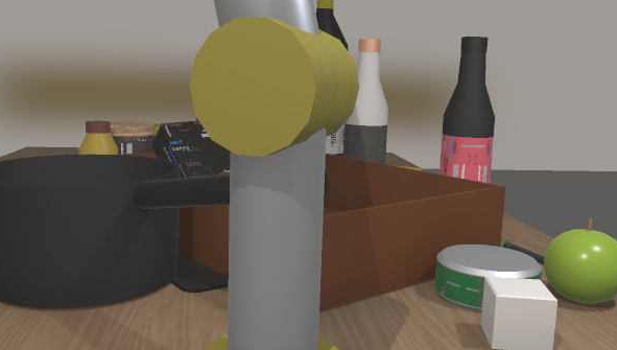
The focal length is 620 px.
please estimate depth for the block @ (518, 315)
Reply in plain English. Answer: Looks like 0.426 metres.
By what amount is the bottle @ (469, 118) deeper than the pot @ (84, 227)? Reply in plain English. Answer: Looks like 0.263 metres.
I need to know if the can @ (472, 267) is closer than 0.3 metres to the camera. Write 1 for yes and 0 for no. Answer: 0
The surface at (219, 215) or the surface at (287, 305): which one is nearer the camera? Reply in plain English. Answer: The surface at (287, 305) is closer.
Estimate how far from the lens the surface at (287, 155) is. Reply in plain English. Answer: It's 0.291 metres away.
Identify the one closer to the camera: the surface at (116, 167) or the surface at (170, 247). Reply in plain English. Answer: It's the surface at (170, 247).
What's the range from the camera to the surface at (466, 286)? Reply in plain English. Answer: About 0.499 metres from the camera.
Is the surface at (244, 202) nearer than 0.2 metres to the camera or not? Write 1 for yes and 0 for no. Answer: 0
